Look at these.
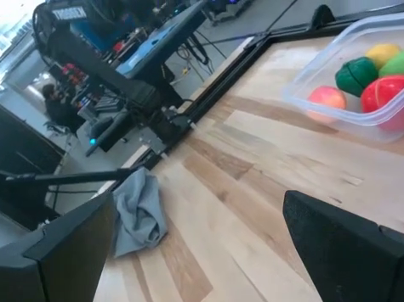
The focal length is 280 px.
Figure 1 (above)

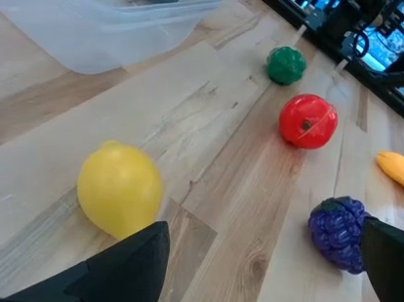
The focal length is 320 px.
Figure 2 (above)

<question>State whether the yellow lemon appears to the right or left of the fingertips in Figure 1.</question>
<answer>right</answer>
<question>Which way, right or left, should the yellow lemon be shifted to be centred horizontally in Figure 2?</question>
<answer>right</answer>
